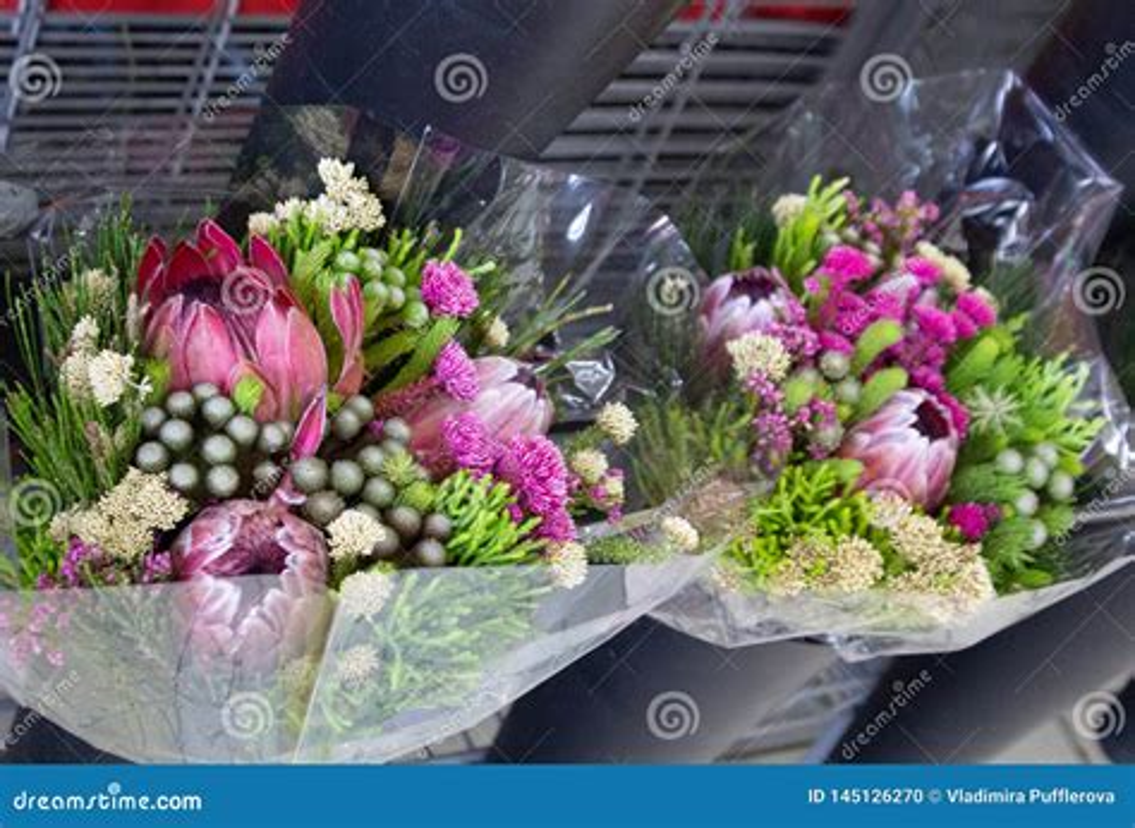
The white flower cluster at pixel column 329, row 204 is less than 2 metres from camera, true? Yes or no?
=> Yes.
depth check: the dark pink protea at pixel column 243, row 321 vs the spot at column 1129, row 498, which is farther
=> The spot at column 1129, row 498.
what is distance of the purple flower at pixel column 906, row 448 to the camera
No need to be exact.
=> ~1.5 metres.
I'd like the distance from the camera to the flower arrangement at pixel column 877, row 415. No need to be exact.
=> ~1.5 metres.
